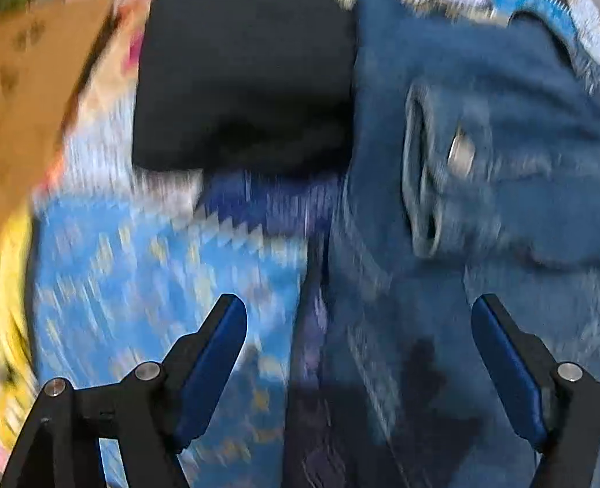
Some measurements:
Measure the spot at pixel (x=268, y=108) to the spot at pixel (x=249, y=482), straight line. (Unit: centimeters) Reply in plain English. The Euclidean distance from the spot at pixel (x=268, y=108) to the spot at pixel (x=249, y=482) measures 22.0 centimeters.
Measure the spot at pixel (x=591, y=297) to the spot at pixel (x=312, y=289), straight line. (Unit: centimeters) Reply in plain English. The Euclidean distance from the spot at pixel (x=591, y=297) to the spot at pixel (x=312, y=289) measures 18.8 centimeters.
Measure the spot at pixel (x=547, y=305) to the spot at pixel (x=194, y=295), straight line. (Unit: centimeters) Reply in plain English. The Euclidean distance from the spot at pixel (x=547, y=305) to the spot at pixel (x=194, y=295) measures 21.2 centimeters.
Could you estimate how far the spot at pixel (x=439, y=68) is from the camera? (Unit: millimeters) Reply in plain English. From the viewpoint of this photo, the spot at pixel (x=439, y=68) is 176 millimeters away.
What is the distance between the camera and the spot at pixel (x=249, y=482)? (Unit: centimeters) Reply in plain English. In camera coordinates, the spot at pixel (x=249, y=482) has a depth of 17.8 centimeters.
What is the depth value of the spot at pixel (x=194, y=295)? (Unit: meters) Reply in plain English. The range from the camera to the spot at pixel (x=194, y=295) is 0.199 meters.
